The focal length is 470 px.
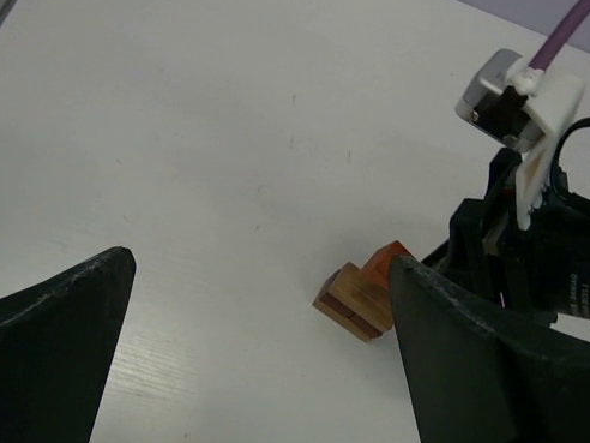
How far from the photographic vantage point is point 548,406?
0.213 ft

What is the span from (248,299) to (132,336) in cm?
10.0

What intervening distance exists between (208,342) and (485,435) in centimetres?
32.7

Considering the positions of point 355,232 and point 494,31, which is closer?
point 355,232

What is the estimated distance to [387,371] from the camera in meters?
0.424

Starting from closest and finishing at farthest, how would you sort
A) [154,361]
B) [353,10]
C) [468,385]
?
[468,385] → [154,361] → [353,10]

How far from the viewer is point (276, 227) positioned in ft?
1.457

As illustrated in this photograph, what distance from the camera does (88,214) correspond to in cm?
39.5

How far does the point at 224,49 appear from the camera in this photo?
19.79 inches

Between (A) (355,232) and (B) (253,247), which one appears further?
(A) (355,232)

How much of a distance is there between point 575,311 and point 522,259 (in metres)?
0.041

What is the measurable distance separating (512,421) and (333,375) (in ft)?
1.146

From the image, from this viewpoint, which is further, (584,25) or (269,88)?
(584,25)

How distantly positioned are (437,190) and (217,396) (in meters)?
0.311

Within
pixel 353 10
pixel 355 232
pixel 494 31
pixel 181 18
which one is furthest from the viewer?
pixel 494 31

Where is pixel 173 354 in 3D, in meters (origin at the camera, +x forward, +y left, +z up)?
(0.376, 0.098, -0.107)

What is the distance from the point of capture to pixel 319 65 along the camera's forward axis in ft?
1.752

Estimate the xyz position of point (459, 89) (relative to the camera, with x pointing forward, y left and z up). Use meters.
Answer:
(0.588, -0.205, 0.164)

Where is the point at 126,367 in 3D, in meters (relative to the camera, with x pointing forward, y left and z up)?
(0.362, 0.131, -0.114)

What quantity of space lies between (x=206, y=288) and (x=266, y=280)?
0.054 m

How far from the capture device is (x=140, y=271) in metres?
0.392

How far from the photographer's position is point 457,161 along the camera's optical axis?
54.1 centimetres

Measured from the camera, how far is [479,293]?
0.812ft
